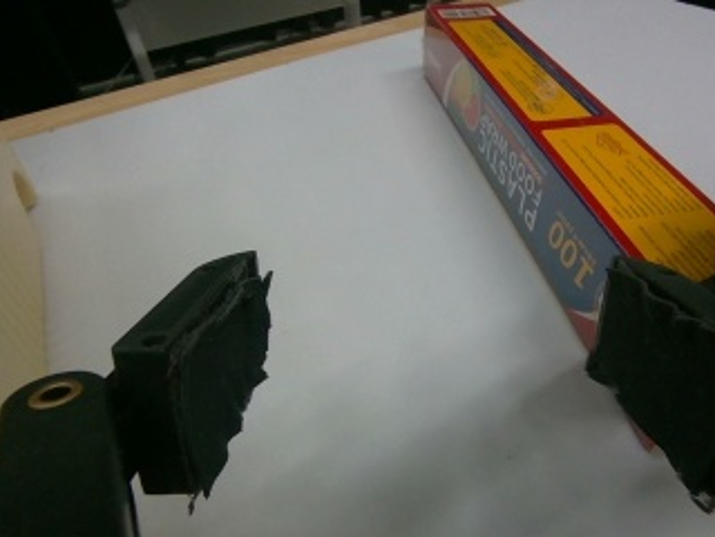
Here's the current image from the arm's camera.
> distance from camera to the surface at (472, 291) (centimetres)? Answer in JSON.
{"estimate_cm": 23.5}
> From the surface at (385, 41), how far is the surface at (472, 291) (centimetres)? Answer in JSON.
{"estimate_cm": 33.9}
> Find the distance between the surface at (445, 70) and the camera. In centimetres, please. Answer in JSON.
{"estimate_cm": 34.7}
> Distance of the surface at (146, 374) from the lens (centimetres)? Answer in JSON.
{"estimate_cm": 6.9}
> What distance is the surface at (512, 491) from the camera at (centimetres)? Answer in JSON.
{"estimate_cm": 16.7}
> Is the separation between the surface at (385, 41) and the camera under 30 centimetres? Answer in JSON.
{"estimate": false}
